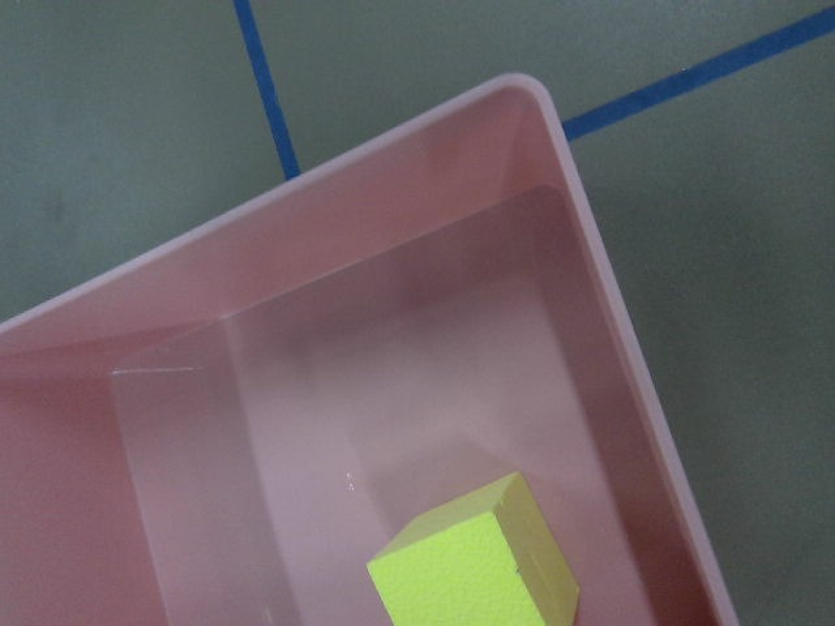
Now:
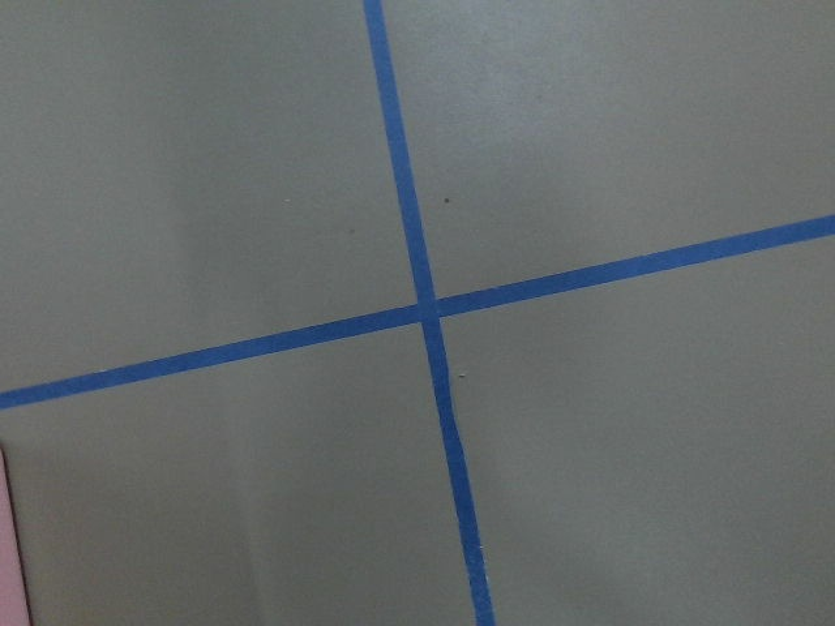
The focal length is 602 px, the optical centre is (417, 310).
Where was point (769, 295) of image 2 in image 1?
out of view
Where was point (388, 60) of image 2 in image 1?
out of view
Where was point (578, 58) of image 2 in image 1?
out of view
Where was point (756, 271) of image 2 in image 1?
out of view
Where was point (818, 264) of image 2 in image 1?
out of view
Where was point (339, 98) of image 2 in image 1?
out of view
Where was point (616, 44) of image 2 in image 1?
out of view
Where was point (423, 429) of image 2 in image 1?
out of view
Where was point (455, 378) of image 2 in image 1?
out of view
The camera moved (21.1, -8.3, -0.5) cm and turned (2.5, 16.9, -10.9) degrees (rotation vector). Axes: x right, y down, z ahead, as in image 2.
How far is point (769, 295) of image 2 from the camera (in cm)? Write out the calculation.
In image 1: out of view, so can't triangulate
Estimated depth ≈ 31.9 cm
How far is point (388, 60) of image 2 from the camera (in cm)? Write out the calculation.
In image 1: out of view, so can't triangulate
Estimated depth ≈ 33.8 cm
